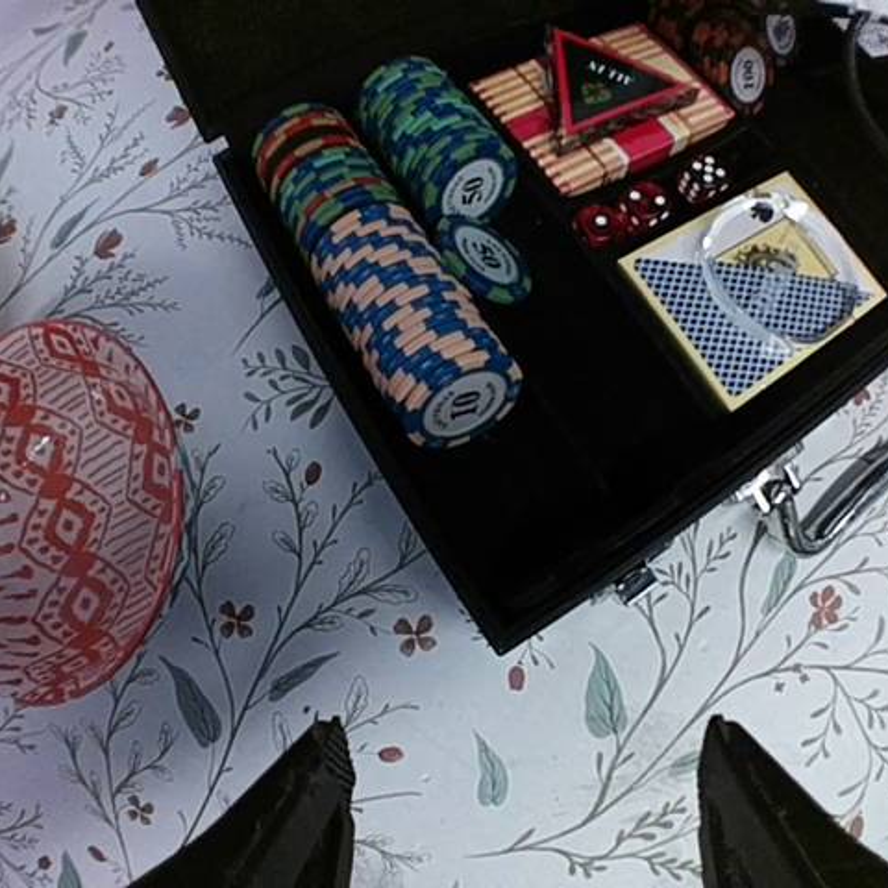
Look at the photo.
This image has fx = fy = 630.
[request] How far does the hand have to reach forward to get level with the red triangle? (Unit: centimetres) Just the number.
[reply] 19.6
[request] Looking at this frame, should the TCP go left to align with the red triangle? True or false?
[reply] false
[request] Along the line the hand is pointing, how far ahead of the fingertips does the briefcase lie? (Unit: centimetres) Just the number.
[reply] 10.9
[request] The card deck: does the gripper go up or down in its camera picture to point straight at it?
[reply] up
[request] Tell me the sideways distance I'd have to cover to line up with the woven ball. (Unit: centimetres) Just the number. Count right as positive.
[reply] -17.5
[request] From the camera's perspective on the wrist, up or down to point at the red triangle?
[reply] up
